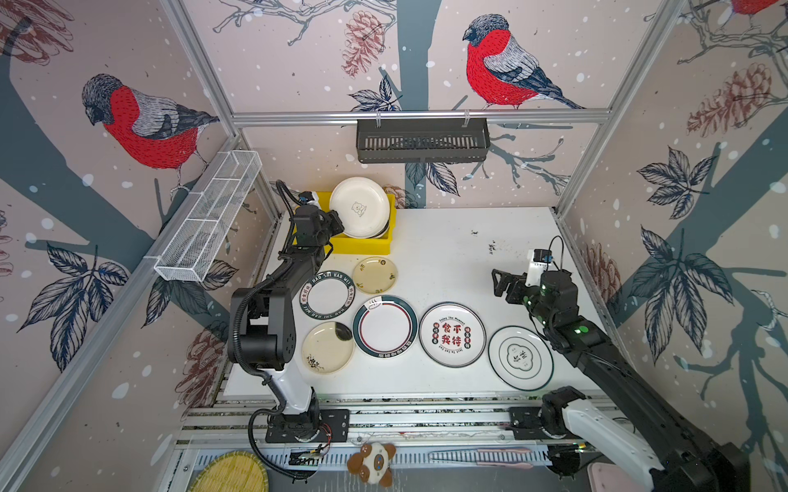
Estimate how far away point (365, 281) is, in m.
1.021
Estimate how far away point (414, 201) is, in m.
1.269
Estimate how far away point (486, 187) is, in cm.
122.2
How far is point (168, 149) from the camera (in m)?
0.741
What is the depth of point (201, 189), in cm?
80.3
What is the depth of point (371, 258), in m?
1.076
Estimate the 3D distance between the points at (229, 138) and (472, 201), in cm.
92.0
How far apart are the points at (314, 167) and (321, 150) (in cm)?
8.8
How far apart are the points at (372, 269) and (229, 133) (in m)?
0.652
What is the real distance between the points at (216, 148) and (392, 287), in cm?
71.7
